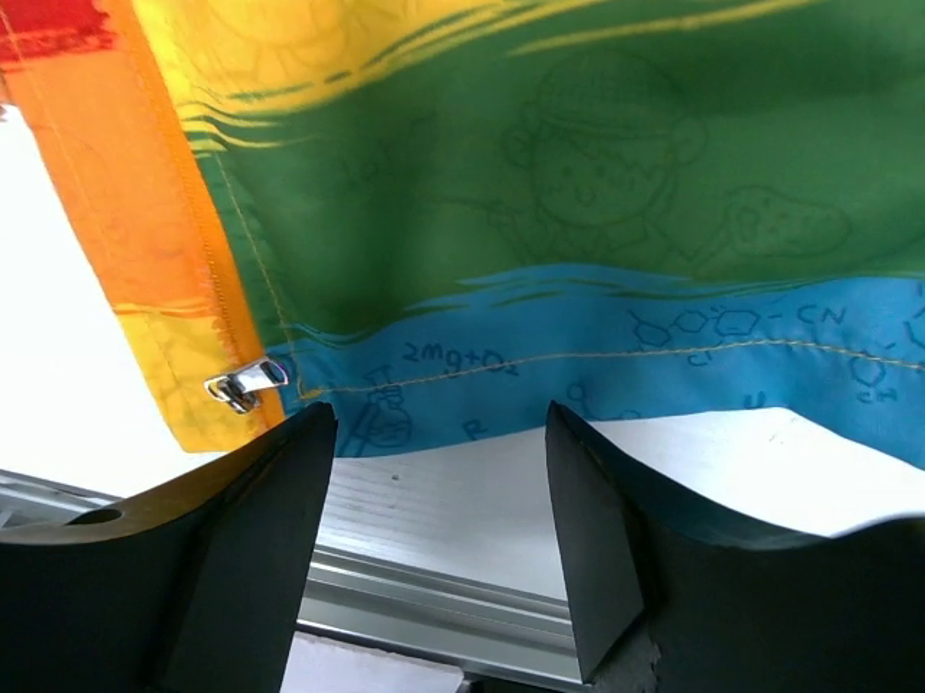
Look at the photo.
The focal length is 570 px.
[INFO] the small metal zipper slider forward separation from the jaw tips along the tool axis (millimetres): 8
[INFO] fingertip-to-small metal zipper slider lateral offset (millimetres; count right as positive): -57
